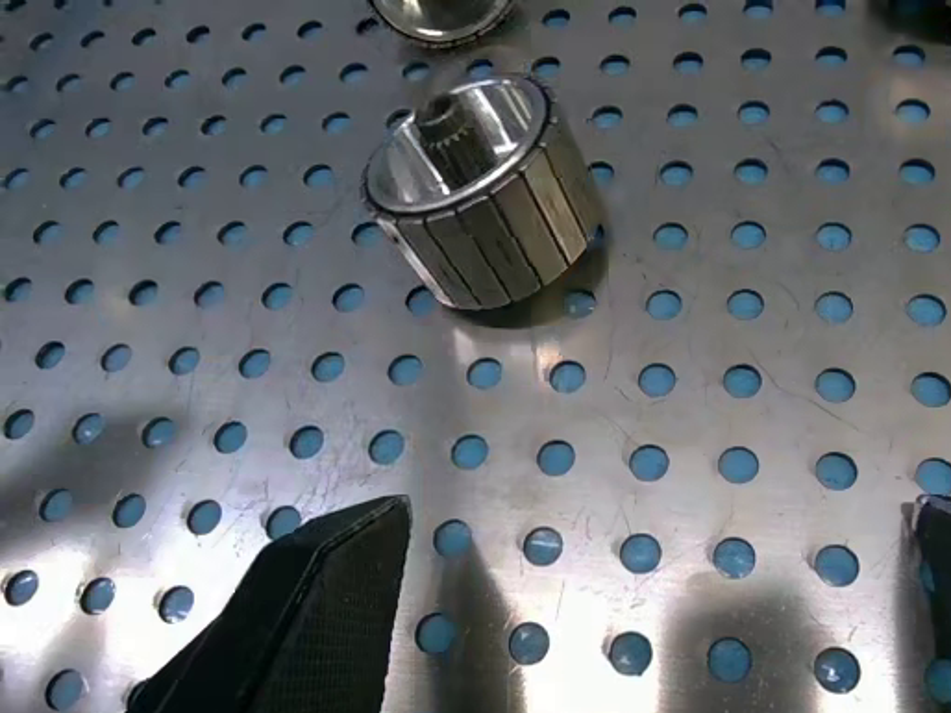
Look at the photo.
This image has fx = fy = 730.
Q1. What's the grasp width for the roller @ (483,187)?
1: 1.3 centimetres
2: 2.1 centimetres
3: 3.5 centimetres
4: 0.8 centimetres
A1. 3

